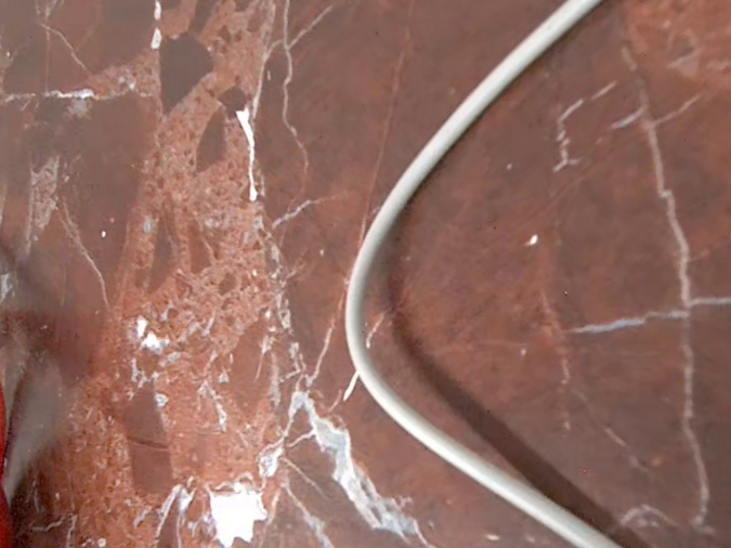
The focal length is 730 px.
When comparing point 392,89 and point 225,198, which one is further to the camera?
point 225,198

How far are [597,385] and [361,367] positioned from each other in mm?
54

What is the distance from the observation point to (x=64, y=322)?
0.263 m

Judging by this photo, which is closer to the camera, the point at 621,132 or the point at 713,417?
the point at 713,417

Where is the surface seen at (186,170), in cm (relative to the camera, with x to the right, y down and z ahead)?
(-5.3, -2.7, 22.5)

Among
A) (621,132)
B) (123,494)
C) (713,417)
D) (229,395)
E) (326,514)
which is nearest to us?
(713,417)

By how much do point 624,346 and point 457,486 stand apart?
4.1cm

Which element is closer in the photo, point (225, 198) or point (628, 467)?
point (628, 467)

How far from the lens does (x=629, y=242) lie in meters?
0.127

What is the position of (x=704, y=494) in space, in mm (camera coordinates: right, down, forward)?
(53, 32, 110)

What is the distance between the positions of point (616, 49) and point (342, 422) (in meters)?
0.090

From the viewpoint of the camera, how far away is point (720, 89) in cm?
12.2

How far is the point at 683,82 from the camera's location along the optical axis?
0.126 metres

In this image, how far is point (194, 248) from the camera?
21.5 cm

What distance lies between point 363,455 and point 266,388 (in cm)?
3.7

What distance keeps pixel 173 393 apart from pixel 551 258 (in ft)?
0.398

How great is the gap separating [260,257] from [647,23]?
0.105 meters

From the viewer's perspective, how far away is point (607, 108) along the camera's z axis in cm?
13.5

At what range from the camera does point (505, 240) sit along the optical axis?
144 mm

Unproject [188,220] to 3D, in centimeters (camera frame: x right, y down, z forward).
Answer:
(-5.2, -1.3, 22.0)

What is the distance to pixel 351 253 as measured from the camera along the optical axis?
17.2 cm

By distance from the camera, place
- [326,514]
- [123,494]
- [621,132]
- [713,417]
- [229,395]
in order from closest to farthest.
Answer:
[713,417]
[621,132]
[326,514]
[229,395]
[123,494]

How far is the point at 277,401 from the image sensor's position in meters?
0.180
